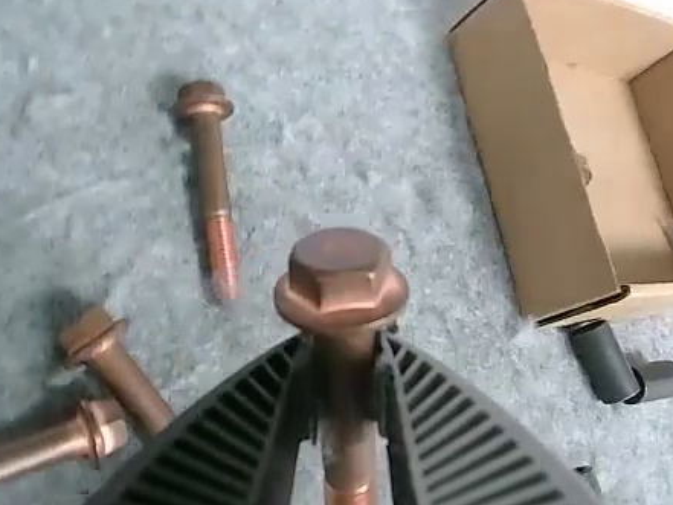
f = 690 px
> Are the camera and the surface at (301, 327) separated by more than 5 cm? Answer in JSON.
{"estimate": true}
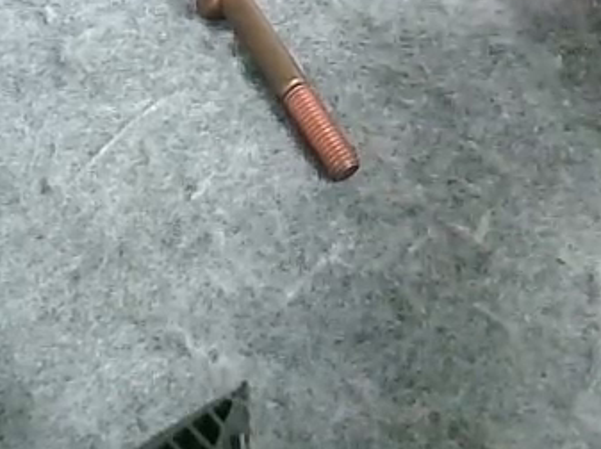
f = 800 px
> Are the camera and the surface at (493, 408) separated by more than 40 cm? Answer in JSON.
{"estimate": false}
